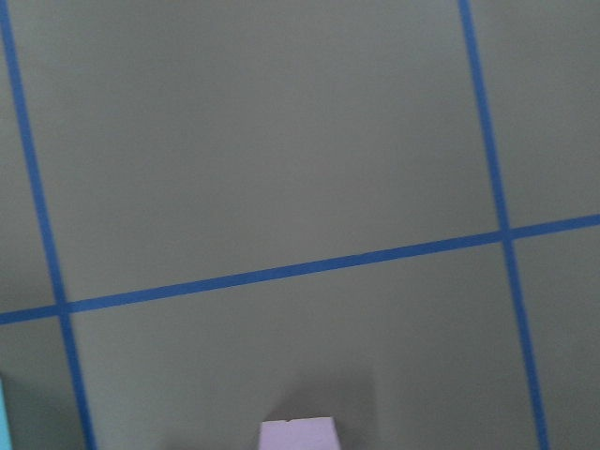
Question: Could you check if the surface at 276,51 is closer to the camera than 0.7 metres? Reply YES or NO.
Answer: YES

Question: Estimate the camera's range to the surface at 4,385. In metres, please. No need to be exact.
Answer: roughly 0.39 metres

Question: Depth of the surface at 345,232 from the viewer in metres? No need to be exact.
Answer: roughly 0.39 metres

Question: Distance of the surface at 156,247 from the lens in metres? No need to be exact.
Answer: roughly 0.39 metres

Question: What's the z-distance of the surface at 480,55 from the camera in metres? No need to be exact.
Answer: roughly 0.39 metres

